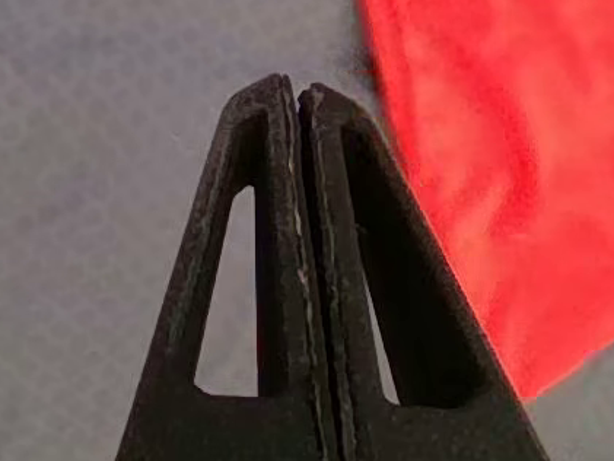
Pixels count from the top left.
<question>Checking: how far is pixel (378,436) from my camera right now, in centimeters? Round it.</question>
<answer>Pixel (378,436) sits about 8 centimeters away.</answer>
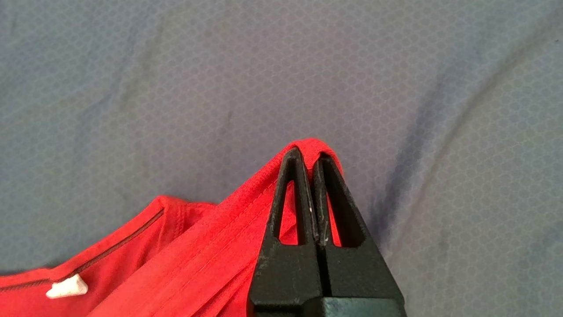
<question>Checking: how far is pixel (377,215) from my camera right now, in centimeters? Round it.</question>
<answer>Pixel (377,215) sits about 20 centimeters away.</answer>
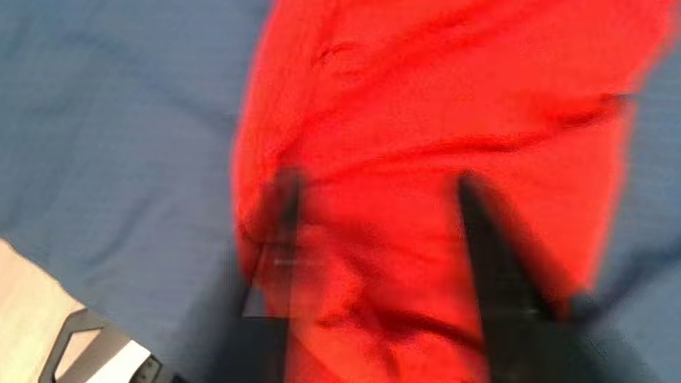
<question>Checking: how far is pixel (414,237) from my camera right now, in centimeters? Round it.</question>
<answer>Pixel (414,237) sits about 18 centimeters away.</answer>
